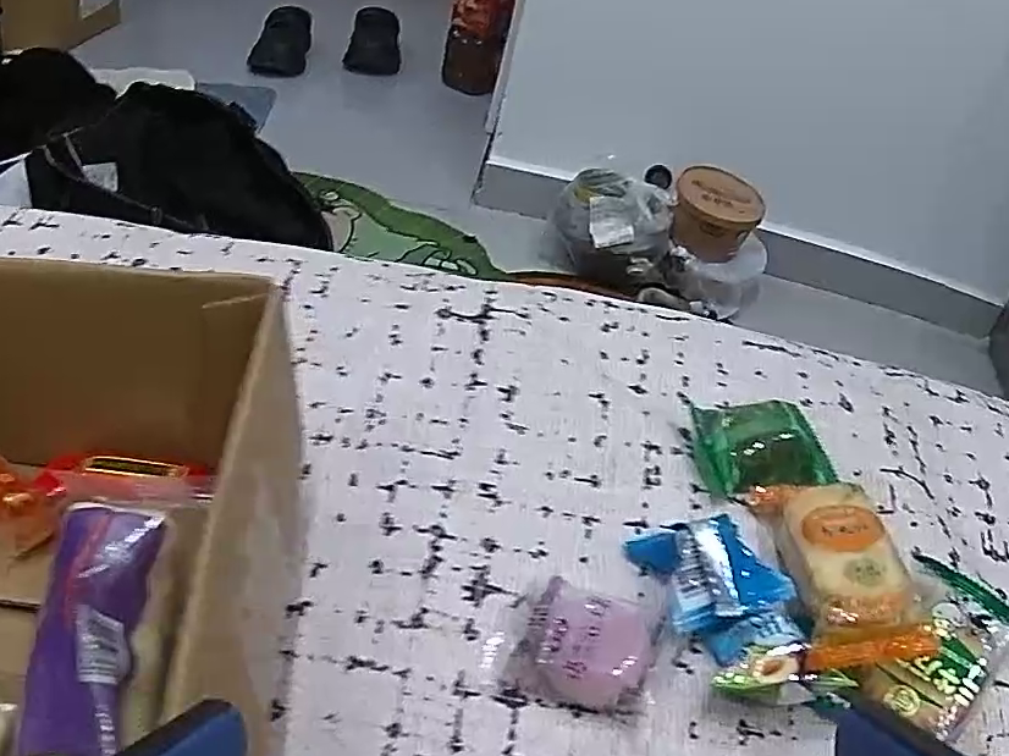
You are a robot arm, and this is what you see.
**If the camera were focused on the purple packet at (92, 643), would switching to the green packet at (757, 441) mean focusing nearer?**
no

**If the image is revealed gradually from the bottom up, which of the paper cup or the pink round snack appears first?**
the pink round snack

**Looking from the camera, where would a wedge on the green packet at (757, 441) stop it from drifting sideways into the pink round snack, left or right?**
left

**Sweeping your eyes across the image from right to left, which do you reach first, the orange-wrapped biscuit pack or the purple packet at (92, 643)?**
the orange-wrapped biscuit pack

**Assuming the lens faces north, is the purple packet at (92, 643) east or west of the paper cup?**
west

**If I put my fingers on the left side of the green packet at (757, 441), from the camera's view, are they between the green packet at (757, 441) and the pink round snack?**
yes

